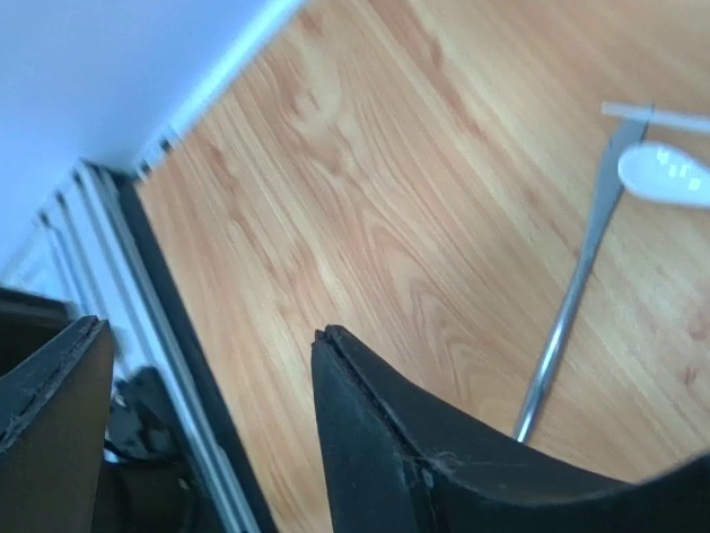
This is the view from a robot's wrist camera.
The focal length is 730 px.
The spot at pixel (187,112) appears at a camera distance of 60.8 centimeters.
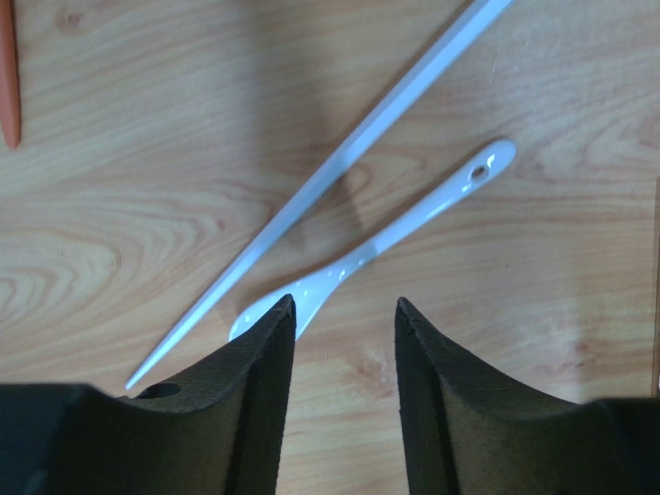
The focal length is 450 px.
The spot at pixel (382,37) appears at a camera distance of 12.6 centimeters.
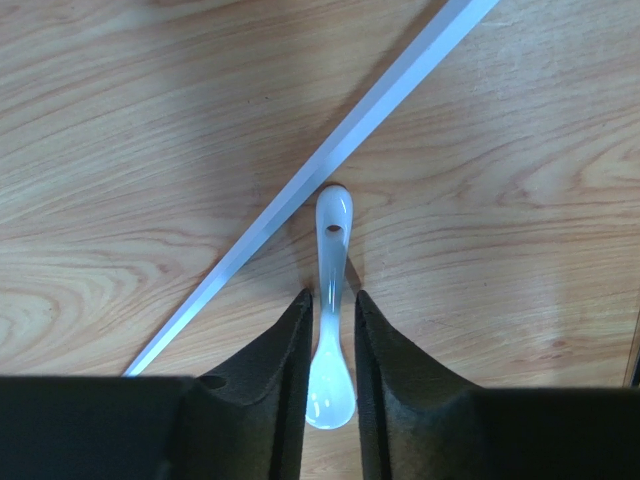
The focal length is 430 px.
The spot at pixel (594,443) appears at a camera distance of 3.0 centimeters.
